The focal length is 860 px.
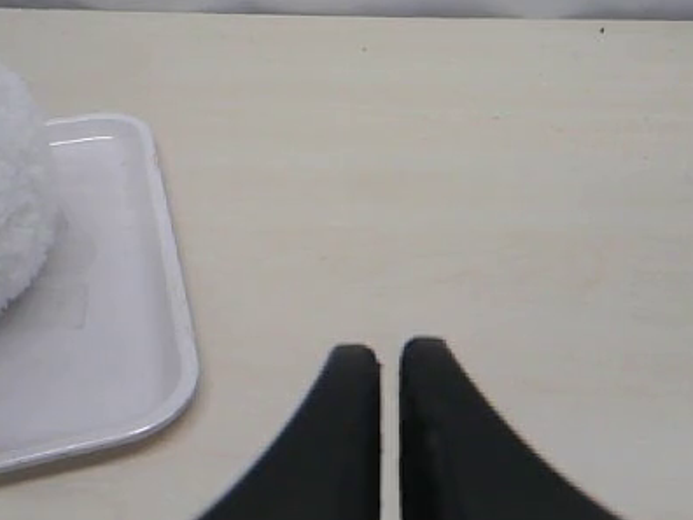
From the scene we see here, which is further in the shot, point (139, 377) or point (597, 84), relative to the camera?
point (597, 84)

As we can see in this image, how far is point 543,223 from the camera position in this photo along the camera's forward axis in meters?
0.46

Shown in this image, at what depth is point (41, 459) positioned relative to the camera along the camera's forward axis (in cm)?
33.9

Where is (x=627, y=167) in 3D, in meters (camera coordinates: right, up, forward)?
(0.165, 0.055, 0.503)

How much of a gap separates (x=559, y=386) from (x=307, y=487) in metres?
0.31

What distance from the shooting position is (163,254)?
436 mm

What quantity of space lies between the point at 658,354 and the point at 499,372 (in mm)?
72

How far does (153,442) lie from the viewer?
34.9 cm

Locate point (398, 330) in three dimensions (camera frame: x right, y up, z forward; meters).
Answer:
(0.024, -0.032, 0.397)

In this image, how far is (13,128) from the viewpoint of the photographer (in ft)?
1.18

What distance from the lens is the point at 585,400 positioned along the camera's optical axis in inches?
14.33

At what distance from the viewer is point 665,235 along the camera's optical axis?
1.483 ft

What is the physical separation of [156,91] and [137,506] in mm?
330

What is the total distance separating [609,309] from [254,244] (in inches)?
7.03

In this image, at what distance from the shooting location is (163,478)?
1.099ft

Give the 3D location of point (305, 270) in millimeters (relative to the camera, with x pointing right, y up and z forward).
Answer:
(-20, -5, 430)

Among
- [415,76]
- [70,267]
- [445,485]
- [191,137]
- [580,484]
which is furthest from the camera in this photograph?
[415,76]

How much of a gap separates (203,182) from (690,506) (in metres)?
0.30

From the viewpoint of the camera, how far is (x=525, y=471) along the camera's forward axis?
0.267 feet

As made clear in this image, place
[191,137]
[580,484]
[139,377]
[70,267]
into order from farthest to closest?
[191,137]
[70,267]
[139,377]
[580,484]

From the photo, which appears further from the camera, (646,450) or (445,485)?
(646,450)

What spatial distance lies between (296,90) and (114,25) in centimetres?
18.2
